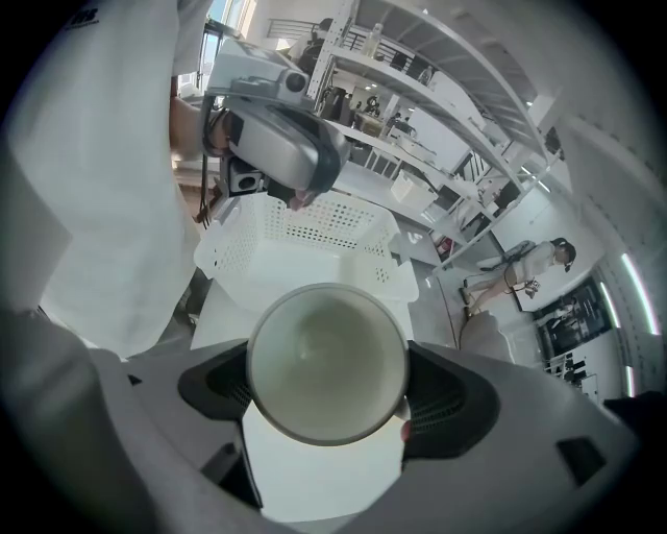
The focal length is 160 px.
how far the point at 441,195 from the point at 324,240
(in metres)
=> 4.66 m
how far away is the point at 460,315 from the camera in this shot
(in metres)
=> 1.80 m
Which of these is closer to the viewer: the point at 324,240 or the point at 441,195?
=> the point at 324,240
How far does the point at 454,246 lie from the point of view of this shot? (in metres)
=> 1.93 m
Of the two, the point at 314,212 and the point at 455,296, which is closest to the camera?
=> the point at 314,212
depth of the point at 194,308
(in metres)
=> 0.32 m
